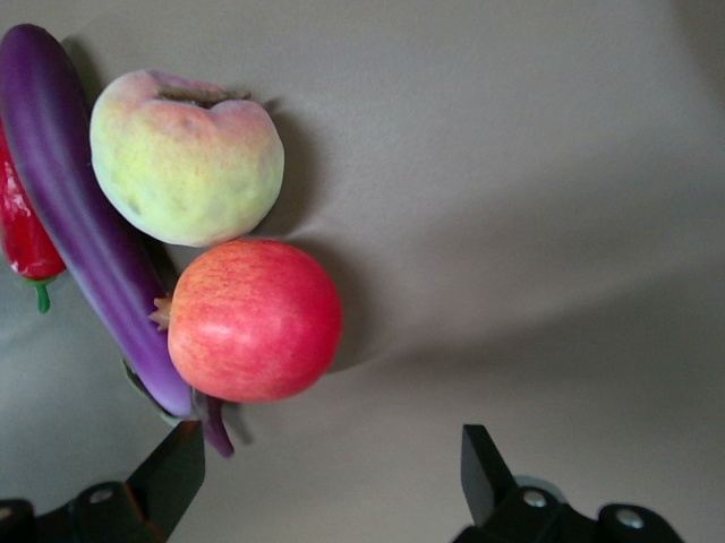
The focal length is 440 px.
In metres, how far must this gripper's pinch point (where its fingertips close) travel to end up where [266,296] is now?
0.06

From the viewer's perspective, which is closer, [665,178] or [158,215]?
[158,215]

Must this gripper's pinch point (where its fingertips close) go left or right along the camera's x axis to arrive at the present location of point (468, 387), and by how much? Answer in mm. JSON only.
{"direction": "right", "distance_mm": 66}

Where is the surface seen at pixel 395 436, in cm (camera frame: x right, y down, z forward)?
(1.7, 9.3, 24.9)

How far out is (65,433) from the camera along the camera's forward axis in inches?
11.71

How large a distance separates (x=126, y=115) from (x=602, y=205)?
0.684ft

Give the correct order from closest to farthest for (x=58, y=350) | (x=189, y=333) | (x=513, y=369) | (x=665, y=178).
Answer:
(x=189, y=333) < (x=665, y=178) < (x=513, y=369) < (x=58, y=350)

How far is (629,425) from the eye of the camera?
22.1 centimetres

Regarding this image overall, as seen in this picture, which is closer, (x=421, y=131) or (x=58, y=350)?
(x=421, y=131)

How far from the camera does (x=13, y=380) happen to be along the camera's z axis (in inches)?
11.72

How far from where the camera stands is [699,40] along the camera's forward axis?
18.5cm

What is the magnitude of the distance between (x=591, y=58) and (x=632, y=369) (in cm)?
14.9

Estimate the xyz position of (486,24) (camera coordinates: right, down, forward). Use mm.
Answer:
(56, -115, 200)

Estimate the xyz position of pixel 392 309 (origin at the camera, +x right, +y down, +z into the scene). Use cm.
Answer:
(1.4, 1.9, 23.5)

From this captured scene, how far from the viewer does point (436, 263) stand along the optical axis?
0.740ft

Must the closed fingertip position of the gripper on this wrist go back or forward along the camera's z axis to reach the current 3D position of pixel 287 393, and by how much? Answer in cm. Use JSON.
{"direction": "forward", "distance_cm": 3.1}

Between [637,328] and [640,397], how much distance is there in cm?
3.6

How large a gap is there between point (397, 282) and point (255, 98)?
0.12 metres

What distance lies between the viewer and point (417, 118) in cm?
21.4

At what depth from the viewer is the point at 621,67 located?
0.19m

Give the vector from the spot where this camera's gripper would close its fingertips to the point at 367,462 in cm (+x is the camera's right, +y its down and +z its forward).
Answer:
(1.2, 5.1, 9.2)

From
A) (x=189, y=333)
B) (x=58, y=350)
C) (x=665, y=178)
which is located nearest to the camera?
(x=189, y=333)

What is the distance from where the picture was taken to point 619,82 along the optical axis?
0.637 feet

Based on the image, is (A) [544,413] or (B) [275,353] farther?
(A) [544,413]

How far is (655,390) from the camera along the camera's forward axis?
21.6 cm

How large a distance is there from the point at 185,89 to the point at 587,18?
177 millimetres

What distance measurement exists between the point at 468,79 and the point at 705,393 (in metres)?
0.19
